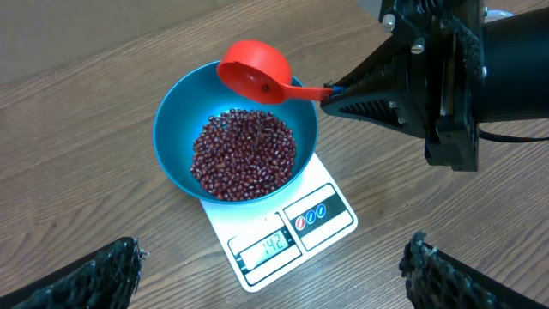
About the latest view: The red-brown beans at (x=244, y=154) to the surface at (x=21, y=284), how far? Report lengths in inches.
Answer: 11.6 in
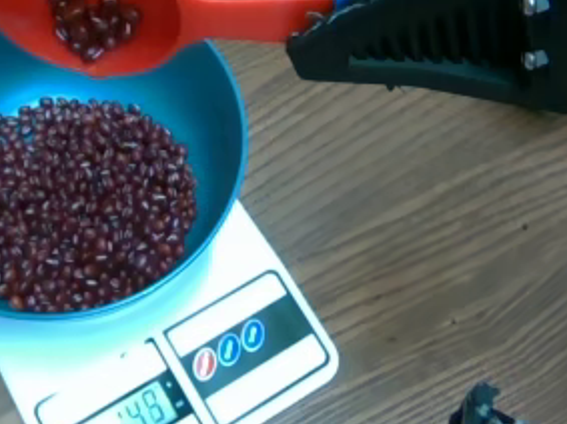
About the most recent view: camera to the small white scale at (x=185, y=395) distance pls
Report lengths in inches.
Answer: 12.5 in
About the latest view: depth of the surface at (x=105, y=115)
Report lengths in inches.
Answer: 13.4 in
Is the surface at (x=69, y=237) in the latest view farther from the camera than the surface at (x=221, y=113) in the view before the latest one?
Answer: nope
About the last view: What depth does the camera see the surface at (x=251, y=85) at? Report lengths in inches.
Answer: 16.5 in
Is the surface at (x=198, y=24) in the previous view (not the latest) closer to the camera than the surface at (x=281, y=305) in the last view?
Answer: nope
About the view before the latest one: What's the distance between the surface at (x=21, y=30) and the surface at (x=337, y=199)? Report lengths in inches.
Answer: 19.2 in
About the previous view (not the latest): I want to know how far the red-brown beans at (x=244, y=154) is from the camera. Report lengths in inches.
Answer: 12.5 in
